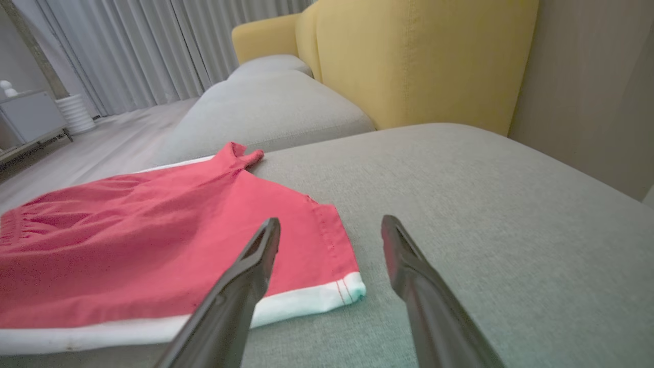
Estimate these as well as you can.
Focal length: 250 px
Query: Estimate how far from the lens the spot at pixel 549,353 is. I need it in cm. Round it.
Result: Roughly 13 centimeters
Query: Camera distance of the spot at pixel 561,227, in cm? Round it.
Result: Roughly 20 centimeters
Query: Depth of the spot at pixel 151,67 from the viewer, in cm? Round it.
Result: Roughly 294 centimeters
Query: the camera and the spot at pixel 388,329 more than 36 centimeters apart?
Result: No
